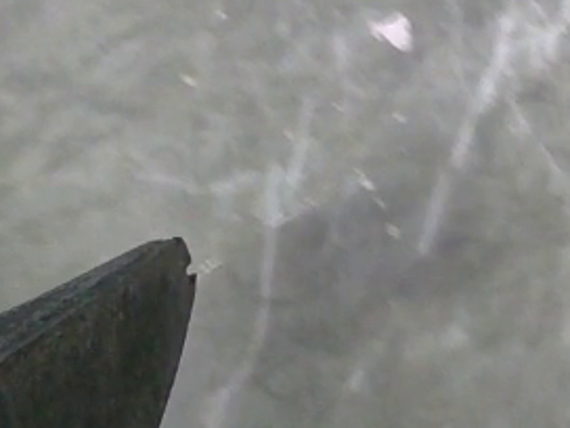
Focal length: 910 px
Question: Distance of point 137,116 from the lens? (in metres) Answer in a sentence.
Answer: In camera coordinates, point 137,116 has a depth of 0.275 m.

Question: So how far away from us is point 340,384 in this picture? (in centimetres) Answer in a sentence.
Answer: Point 340,384 appears at a camera distance of 26.5 cm.

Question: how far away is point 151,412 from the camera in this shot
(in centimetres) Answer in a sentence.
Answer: Looking through the camera, point 151,412 is about 14.3 cm away.

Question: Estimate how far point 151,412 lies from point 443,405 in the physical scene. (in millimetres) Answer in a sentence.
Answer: A straight line from point 443,405 to point 151,412 would be 140 mm long.

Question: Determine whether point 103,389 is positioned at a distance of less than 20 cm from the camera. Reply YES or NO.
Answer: YES

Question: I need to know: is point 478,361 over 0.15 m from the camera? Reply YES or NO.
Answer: YES

